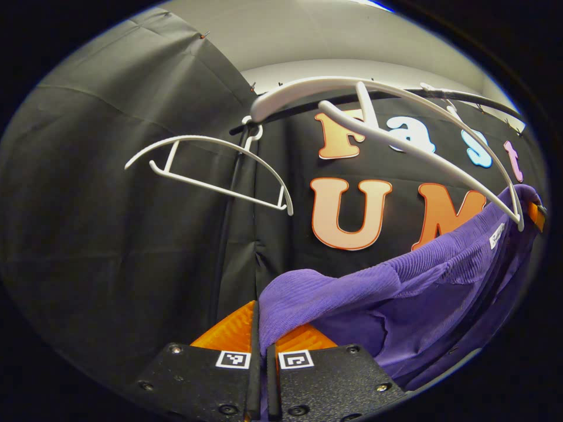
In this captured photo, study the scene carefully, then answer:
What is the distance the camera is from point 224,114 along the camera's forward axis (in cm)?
68.7

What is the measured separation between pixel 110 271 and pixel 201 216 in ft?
1.184

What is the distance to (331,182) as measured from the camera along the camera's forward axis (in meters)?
0.779

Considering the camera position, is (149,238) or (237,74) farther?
(237,74)

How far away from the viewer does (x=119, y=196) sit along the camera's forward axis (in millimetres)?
297

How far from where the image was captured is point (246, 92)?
0.866 metres

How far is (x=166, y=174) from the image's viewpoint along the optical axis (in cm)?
21.3

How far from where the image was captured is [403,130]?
2.054 ft

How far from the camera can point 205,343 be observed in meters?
0.066

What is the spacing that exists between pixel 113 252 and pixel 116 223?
75mm

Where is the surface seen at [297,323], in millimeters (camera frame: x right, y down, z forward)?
(11, 72, 88)

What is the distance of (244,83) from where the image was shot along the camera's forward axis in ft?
2.736

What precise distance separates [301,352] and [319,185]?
2.574 ft

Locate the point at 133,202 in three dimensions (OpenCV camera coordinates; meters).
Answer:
(-0.342, -0.025, 0.336)

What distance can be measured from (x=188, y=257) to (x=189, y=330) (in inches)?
11.67

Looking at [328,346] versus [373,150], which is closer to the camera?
[328,346]

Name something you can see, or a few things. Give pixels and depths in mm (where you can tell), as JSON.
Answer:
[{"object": "small white label", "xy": [497, 235]}, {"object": "white hanger", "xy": [419, 146]}, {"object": "purple garment", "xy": [407, 281], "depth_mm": 113}]

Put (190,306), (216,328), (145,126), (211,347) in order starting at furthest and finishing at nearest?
(190,306) > (145,126) > (216,328) > (211,347)
